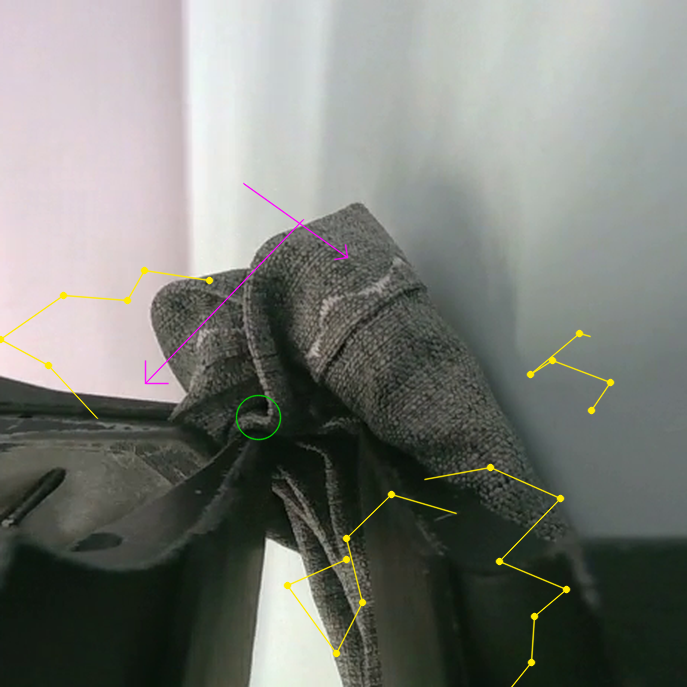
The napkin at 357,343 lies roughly 0.031 m from the fingertips.
